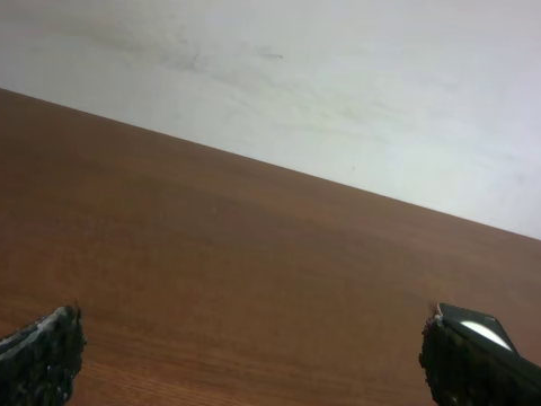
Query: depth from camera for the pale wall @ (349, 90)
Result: The pale wall @ (349, 90) sits about 564mm away.
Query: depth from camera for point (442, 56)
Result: Point (442, 56) sits about 531mm away.
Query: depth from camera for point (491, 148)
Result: Point (491, 148) sits about 590mm away.
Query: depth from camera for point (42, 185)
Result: Point (42, 185) sits about 408mm away.
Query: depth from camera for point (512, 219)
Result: Point (512, 219) sits about 647mm away.
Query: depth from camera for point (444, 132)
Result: Point (444, 132) sits about 584mm away.
